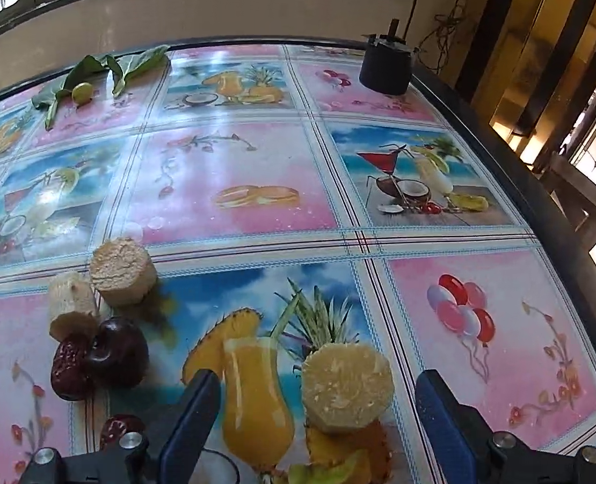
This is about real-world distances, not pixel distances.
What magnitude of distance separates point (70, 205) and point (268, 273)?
0.141m

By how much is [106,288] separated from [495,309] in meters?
0.194

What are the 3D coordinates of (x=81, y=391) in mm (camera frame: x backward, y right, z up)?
(-100, -87, -55)

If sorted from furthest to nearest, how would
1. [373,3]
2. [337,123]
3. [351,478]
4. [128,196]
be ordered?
[373,3]
[337,123]
[128,196]
[351,478]

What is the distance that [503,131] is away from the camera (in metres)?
1.034

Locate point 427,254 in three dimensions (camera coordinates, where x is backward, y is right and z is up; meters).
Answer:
(-0.177, 0.073, -0.006)

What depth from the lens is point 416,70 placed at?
387mm

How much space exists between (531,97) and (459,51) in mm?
321

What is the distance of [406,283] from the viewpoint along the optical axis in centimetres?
16.3

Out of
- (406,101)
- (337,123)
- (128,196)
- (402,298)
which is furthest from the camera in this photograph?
(406,101)

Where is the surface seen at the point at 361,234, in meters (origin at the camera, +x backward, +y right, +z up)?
(-0.181, 0.035, 0.005)

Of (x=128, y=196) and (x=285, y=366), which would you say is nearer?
(x=285, y=366)

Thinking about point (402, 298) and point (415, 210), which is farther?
point (415, 210)

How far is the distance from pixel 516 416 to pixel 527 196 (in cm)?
18.6

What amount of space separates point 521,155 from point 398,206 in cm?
133.8

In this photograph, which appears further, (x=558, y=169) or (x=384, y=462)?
(x=558, y=169)

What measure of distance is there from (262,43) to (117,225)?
0.350 meters

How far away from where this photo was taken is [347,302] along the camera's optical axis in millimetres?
152

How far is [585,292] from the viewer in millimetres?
167

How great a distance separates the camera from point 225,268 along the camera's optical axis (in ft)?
0.517

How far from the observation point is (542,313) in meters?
0.158

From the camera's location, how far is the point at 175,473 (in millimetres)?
63

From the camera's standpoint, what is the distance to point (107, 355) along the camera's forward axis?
100 millimetres
